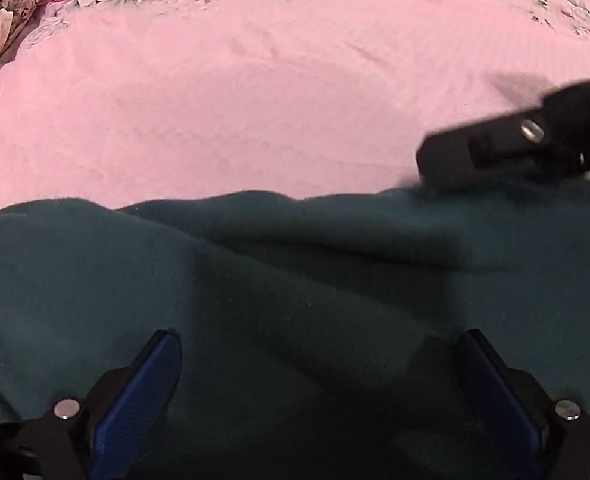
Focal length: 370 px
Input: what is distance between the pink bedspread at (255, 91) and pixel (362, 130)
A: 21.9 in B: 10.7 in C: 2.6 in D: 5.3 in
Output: C
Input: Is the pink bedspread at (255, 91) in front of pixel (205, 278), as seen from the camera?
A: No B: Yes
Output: A
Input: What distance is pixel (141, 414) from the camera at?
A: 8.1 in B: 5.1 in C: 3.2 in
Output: C
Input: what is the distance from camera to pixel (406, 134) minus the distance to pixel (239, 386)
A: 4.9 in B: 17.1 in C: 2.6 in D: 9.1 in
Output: C
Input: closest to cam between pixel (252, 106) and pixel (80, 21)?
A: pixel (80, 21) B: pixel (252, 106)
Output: B
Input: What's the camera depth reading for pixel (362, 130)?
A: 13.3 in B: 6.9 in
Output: B
